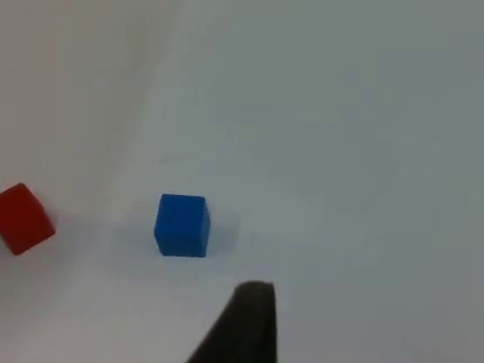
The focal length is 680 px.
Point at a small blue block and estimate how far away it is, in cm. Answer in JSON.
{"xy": [183, 226], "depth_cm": 41.9}
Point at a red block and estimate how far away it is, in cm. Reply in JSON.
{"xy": [22, 224], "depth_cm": 42.3}
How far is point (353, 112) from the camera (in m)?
0.521
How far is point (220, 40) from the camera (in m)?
0.572
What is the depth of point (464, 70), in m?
0.553
